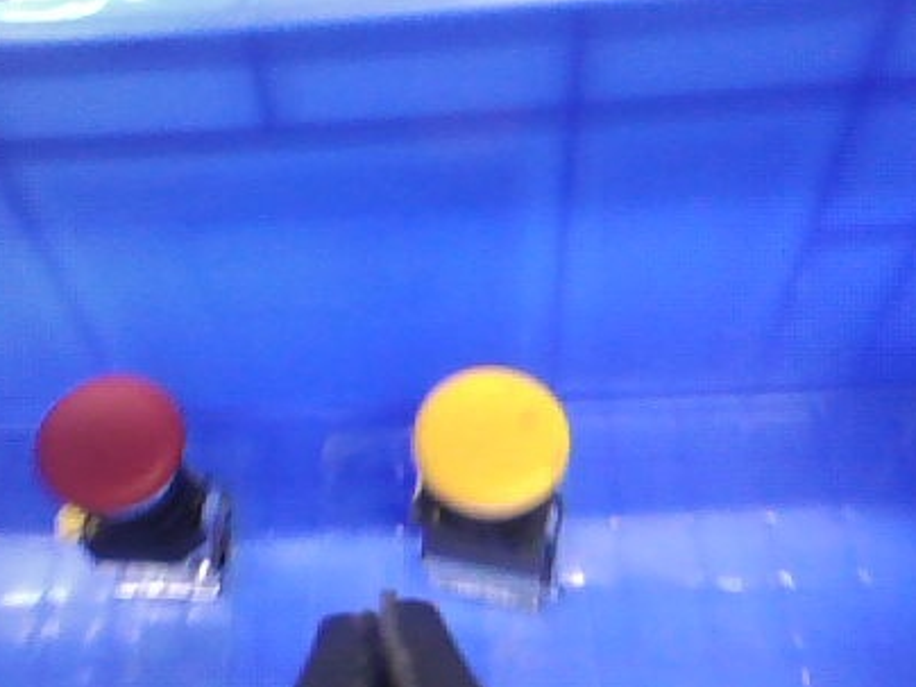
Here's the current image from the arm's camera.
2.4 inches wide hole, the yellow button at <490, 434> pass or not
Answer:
yes
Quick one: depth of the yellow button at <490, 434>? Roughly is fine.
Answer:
10 inches
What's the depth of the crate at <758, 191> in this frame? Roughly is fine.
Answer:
11 inches
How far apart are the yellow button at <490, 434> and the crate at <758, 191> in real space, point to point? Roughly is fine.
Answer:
3 inches
